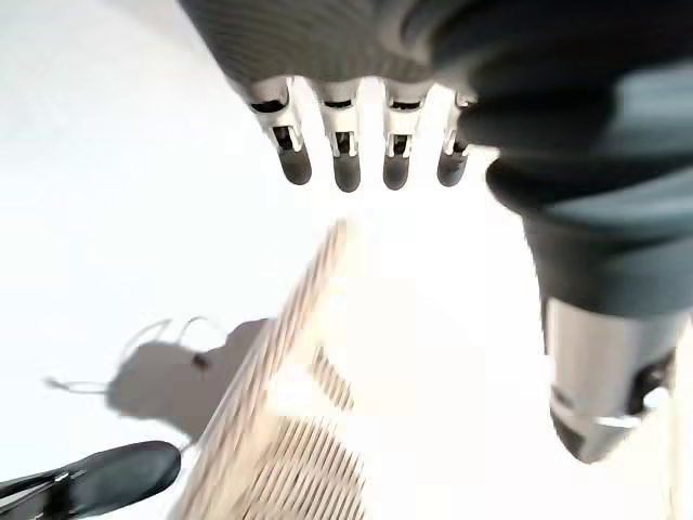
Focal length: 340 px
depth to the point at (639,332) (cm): 6.8
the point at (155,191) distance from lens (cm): 57.2
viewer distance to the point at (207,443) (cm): 19.4
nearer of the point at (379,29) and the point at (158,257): point at (379,29)
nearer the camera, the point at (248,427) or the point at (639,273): point at (639,273)
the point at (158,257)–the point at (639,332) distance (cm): 59.8
